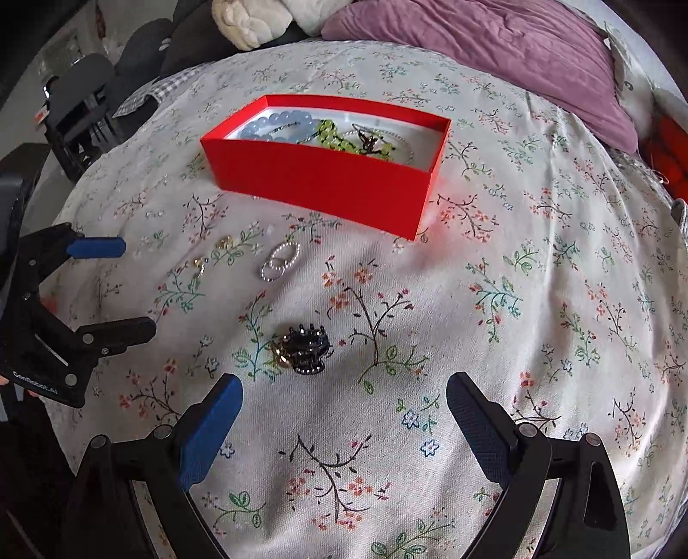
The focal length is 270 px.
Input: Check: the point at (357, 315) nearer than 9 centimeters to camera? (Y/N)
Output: N
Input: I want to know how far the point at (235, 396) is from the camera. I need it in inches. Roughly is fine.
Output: 4
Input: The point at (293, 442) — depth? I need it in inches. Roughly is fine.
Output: 5
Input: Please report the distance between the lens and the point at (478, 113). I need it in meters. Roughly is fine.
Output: 0.24
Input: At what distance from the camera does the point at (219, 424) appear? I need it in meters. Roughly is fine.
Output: 0.08
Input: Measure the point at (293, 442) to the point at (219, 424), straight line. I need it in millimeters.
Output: 46
